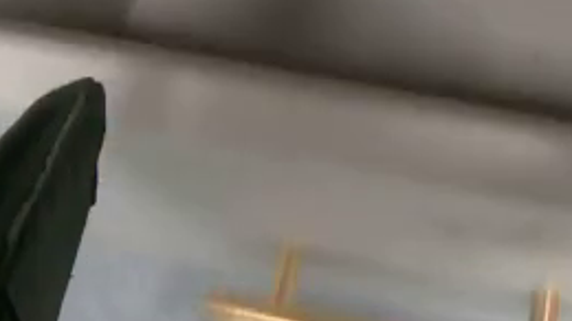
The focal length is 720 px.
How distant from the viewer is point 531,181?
0.187 metres

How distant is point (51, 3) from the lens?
306mm

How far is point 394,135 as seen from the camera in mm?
191

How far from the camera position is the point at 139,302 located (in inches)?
28.38

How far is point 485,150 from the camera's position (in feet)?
0.617

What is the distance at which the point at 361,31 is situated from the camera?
1.201ft

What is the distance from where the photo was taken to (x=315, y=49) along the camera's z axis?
370mm
